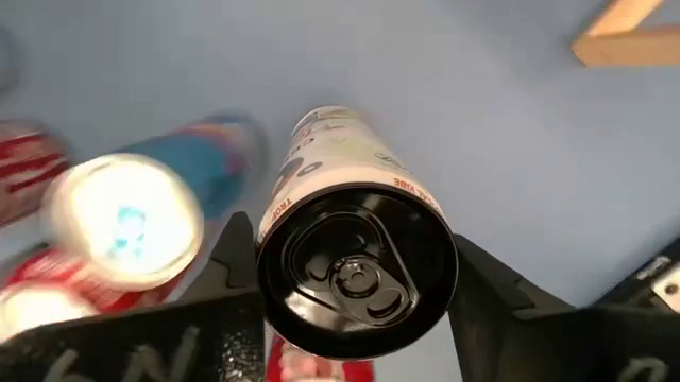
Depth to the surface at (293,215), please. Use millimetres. 87
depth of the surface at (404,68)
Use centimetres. 23.0
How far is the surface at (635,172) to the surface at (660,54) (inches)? 4.6
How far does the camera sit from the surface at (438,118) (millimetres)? 240
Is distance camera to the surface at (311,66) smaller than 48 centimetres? Yes
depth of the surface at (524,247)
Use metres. 0.272
